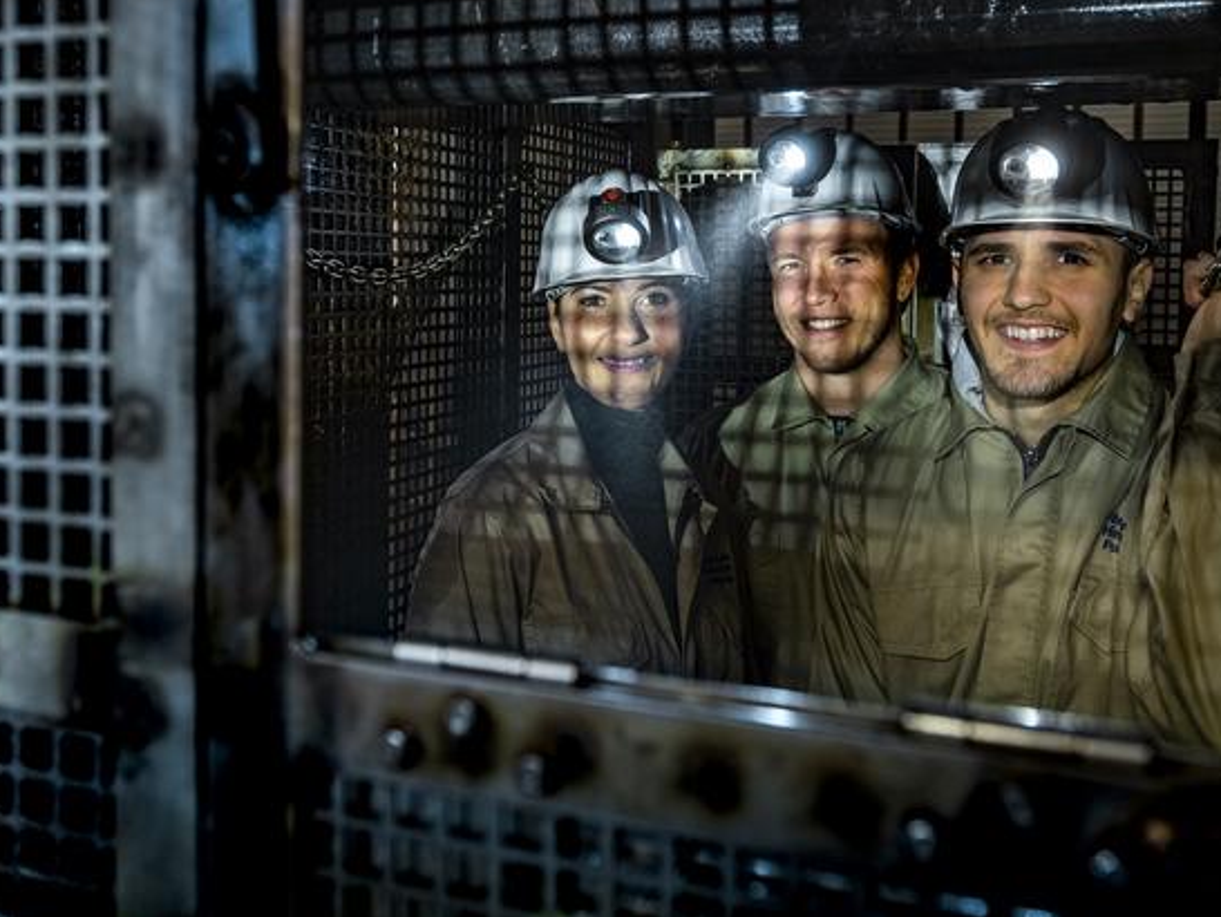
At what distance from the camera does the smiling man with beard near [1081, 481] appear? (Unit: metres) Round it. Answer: 1.4 meters
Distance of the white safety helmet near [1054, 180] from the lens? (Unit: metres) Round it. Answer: 1.4 meters
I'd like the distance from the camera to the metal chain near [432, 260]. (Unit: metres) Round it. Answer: 1.5 meters
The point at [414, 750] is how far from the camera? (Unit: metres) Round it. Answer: 0.7 meters
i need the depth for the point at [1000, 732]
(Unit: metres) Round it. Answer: 0.6 meters
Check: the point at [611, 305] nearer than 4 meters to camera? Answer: yes
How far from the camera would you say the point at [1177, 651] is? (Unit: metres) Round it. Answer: 1.2 meters
